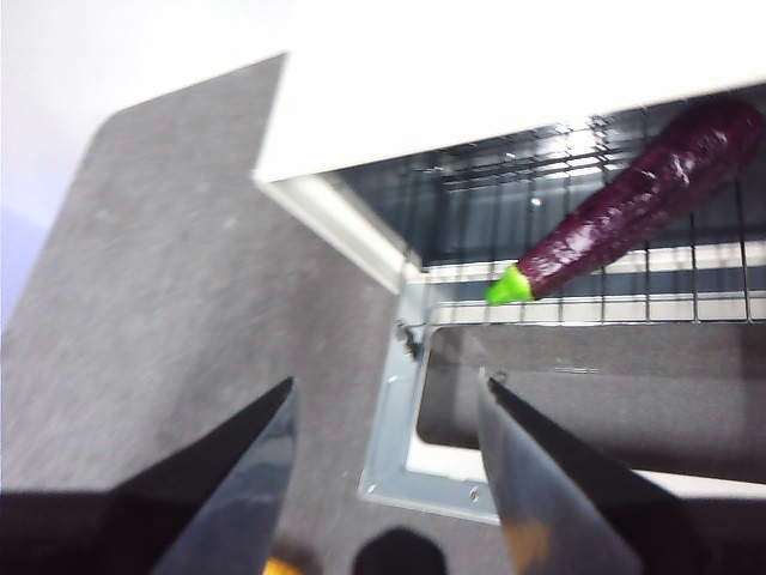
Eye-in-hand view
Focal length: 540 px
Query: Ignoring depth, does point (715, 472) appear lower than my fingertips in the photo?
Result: Yes
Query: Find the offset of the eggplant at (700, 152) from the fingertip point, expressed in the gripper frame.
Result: Right by 0.154 m, up by 0.037 m, forward by 0.160 m
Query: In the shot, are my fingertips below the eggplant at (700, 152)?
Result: Yes
